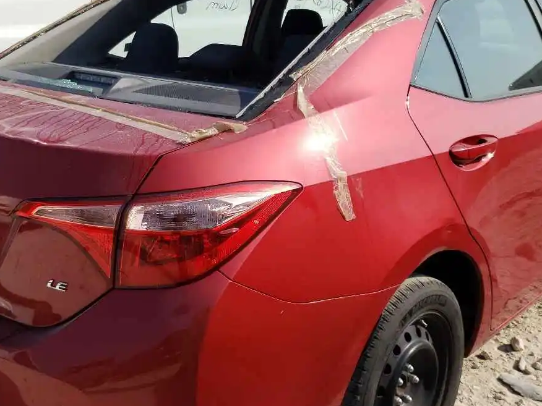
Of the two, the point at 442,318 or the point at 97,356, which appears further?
the point at 442,318

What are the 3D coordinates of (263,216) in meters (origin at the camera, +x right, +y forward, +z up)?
(-0.02, 1.79, -0.03)

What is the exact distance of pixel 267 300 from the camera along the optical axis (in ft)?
5.91

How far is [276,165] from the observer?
6.05 ft

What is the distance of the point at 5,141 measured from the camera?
190cm

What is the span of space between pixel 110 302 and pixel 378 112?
0.92m

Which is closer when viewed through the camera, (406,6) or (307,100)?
(307,100)

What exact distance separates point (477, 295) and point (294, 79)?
3.45 feet

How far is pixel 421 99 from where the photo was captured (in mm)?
2325

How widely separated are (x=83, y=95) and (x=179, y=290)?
843 mm

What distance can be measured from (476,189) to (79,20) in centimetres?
172

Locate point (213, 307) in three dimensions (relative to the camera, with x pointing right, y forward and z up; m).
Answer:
(-0.13, 1.72, -0.23)

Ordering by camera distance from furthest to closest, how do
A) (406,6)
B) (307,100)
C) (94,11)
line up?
(94,11) → (406,6) → (307,100)

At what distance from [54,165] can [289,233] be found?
1.89 ft

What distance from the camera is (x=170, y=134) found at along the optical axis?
188 cm

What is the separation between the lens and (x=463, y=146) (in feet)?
7.89

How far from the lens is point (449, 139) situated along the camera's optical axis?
235 centimetres

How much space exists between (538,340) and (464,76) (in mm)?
1492

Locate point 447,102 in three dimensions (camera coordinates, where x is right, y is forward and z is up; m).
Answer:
(0.55, 2.43, 0.32)

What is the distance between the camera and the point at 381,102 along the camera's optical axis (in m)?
2.19

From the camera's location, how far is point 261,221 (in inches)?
70.4

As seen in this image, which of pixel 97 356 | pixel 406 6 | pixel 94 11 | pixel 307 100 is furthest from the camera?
pixel 94 11

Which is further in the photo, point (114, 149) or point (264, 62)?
point (264, 62)
